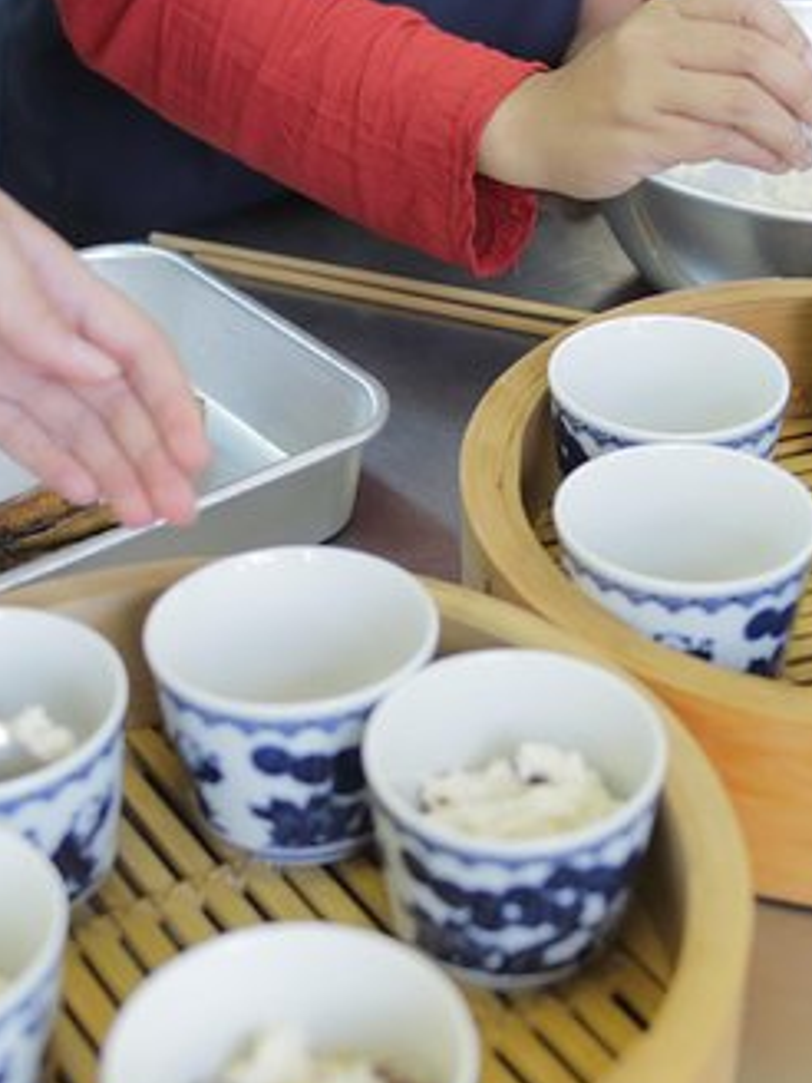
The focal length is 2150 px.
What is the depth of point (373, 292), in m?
1.36
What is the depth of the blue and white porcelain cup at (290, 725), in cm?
89.3
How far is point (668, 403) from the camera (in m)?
1.12
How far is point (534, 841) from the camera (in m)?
0.81
